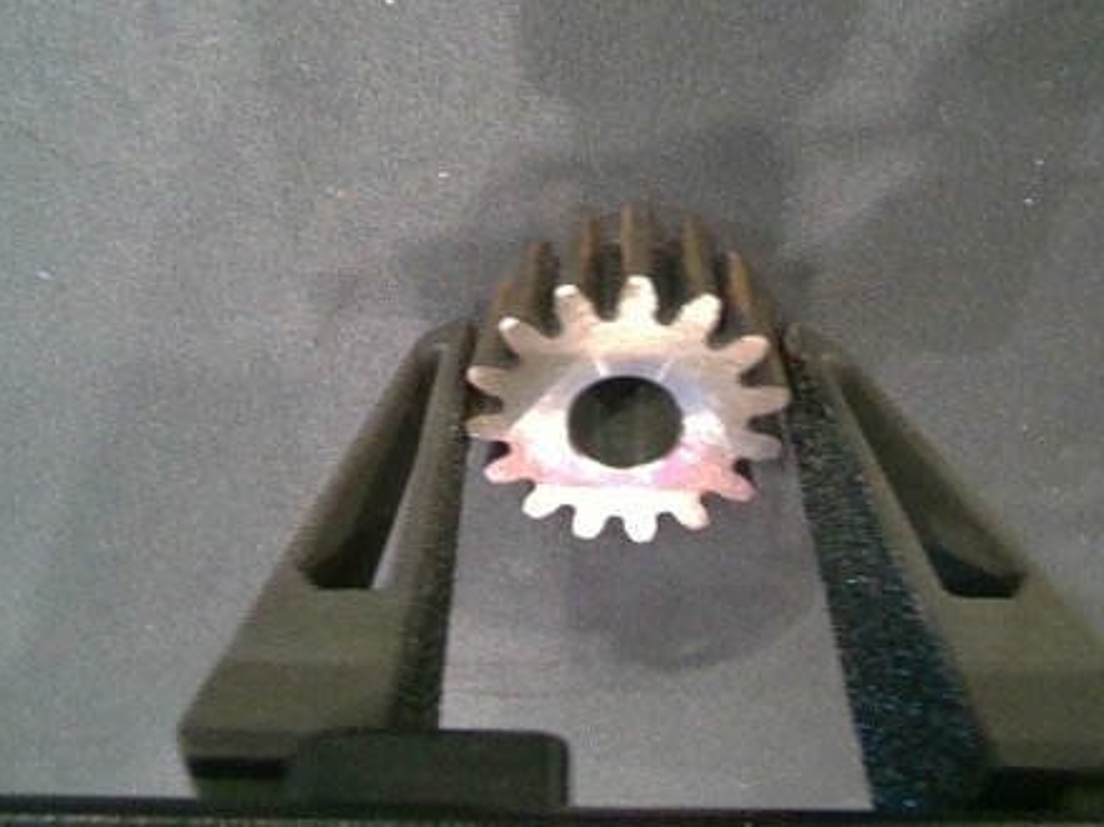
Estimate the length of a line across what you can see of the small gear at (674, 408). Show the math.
Physical size ≈ 3.8 cm
Endpoints: (500, 408), (780, 408)
Apparent size = 780 − 500 = 280 px
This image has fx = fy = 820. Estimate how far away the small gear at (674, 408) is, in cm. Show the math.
Distance from the camera = focal length × physical size ÷ apparent size = 820 × 3.8 ÷ 280 = 11.1 cm
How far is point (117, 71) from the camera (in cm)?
10.8
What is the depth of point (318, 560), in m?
0.079
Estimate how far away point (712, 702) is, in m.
0.175
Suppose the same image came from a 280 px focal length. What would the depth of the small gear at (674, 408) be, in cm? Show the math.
Distance from the camera = focal length × physical size ÷ apparent size = 280 × 3.8 ÷ 280 = 3.8 cm
